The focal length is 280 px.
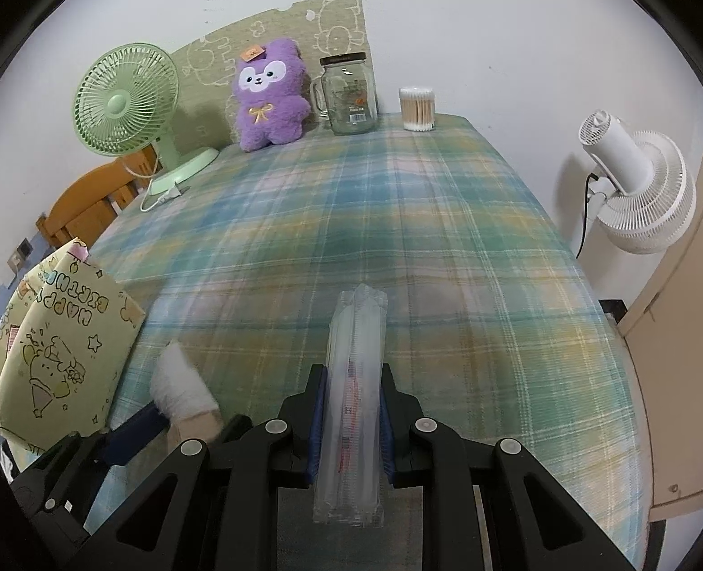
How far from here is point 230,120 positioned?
0.489 metres

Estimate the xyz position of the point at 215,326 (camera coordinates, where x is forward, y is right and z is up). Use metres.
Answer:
(0.176, -0.095, -0.028)

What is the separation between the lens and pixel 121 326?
0.162 metres

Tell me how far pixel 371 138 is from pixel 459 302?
1.052 feet

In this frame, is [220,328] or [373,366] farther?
[220,328]

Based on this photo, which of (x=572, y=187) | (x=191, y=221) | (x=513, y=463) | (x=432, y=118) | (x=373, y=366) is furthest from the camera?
(x=572, y=187)

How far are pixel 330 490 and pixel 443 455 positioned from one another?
0.041 metres

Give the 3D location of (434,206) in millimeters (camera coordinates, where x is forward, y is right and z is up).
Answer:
(231, 73, 70)

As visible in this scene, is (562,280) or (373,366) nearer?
(373,366)

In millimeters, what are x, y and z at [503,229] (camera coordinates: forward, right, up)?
(200, 124, 47)

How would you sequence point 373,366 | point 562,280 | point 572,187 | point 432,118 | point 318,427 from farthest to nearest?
point 572,187 → point 432,118 → point 562,280 → point 373,366 → point 318,427

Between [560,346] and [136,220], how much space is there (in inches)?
22.30

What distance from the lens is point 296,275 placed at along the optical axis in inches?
7.73

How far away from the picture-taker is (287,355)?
0.153 meters

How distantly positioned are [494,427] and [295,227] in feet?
0.696

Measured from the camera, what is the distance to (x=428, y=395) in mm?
125

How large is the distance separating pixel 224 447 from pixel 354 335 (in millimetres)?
67

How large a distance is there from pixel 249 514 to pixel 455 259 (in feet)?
0.603

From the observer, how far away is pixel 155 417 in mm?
118

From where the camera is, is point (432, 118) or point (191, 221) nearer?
point (191, 221)

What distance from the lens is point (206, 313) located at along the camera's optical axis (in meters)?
0.186

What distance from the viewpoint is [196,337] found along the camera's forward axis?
17.2 cm

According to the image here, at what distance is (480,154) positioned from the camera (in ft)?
0.994
